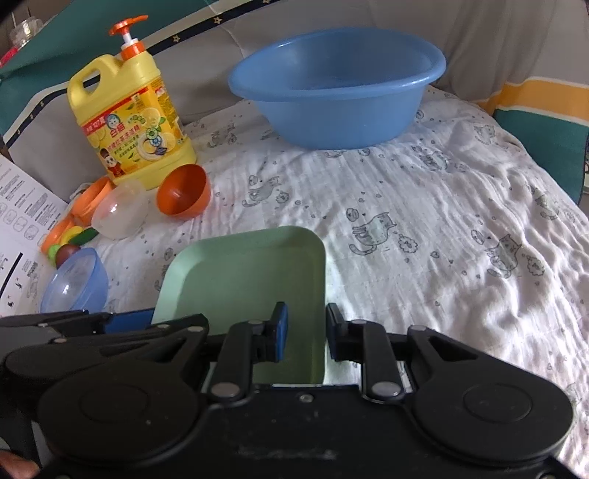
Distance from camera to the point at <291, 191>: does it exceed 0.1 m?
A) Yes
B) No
A) Yes

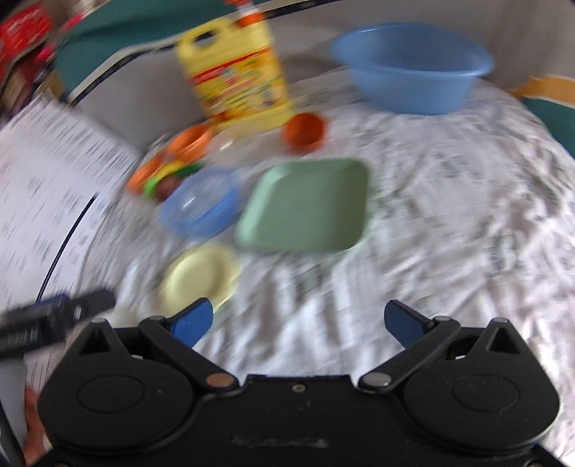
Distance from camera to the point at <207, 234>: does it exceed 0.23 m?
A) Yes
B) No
A) Yes

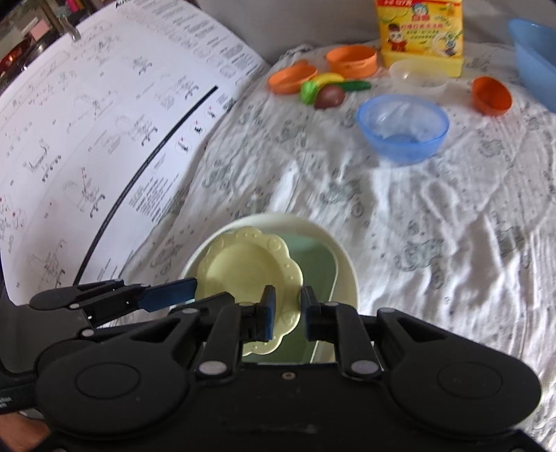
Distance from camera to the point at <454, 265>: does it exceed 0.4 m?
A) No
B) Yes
A) No

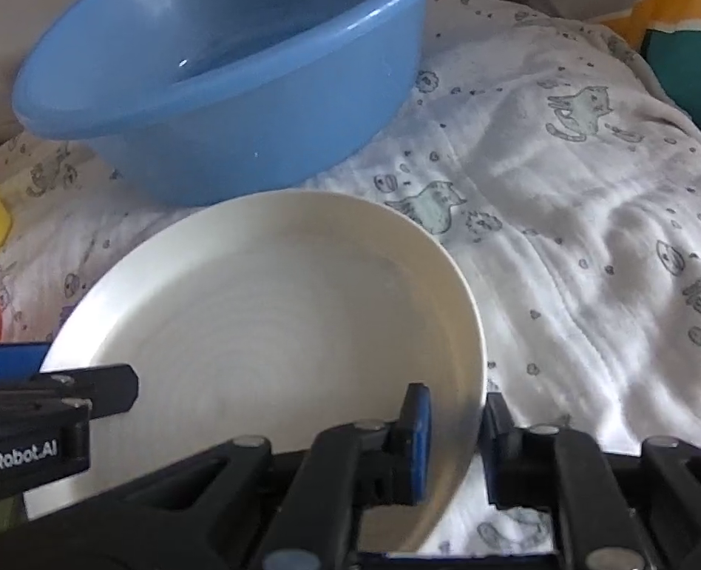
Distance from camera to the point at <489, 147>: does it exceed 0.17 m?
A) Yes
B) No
A) Yes

